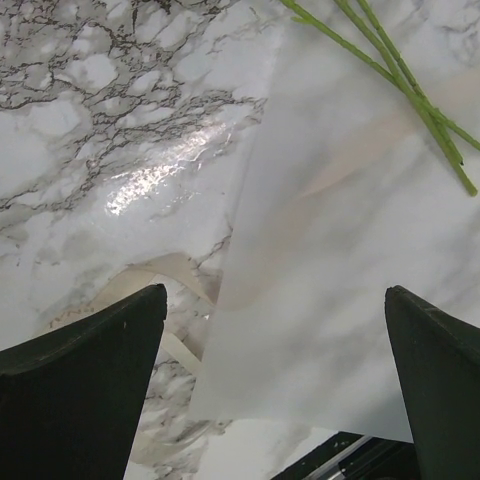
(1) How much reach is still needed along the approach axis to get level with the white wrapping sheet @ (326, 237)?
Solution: 128 millimetres.
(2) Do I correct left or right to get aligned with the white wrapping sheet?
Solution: That's right.
